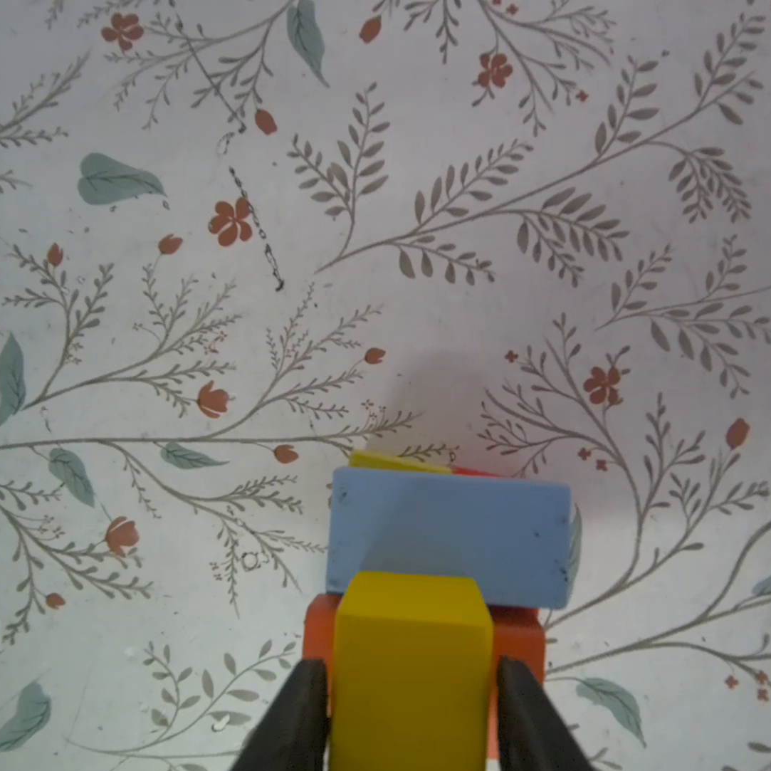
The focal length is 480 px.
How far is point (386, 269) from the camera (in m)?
0.17
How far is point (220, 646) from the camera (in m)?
0.16
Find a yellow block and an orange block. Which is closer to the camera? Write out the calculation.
Yellow block: pixel (413, 624), depth: about 8.8 cm
Orange block: pixel (518, 633), depth: about 11.8 cm
Comparison: 8.8 < 11.8
Answer: yellow block
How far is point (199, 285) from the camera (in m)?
0.17
